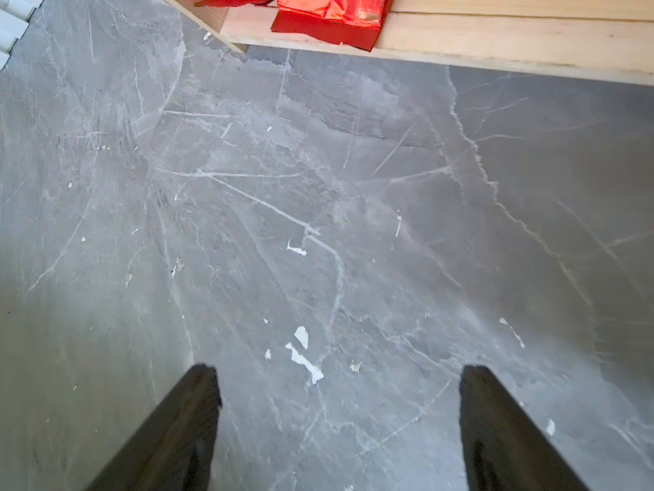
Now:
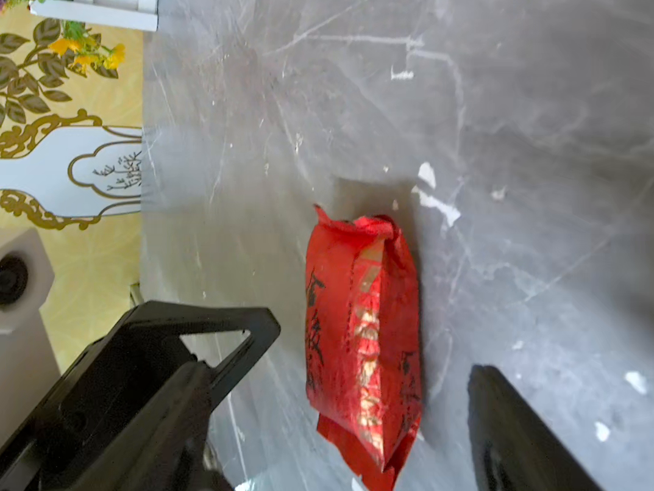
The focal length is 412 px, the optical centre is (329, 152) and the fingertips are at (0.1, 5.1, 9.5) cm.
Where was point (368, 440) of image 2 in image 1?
out of view
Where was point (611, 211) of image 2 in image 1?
[424, 398]
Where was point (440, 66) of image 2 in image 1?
[329, 257]
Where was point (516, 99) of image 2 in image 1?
[378, 302]
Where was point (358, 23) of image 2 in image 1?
[267, 191]
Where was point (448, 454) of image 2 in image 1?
out of view
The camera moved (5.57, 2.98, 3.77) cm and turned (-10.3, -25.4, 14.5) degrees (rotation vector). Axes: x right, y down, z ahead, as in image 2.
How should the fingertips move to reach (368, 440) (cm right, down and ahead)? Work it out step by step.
Match in image 1: out of view, so can't triangulate
Depth by eye ≈ 14.8 cm
Right of the camera ≈ 1.4 cm
Down from the camera ≈ 9.7 cm
Offset = (right, down, depth) - fingertips = (1.4, 9.7, 14.8) - (0.1, 5.1, 9.5) = (1.3, 4.6, 5.3) cm
If I closed now, would that point be between the fingertips? no
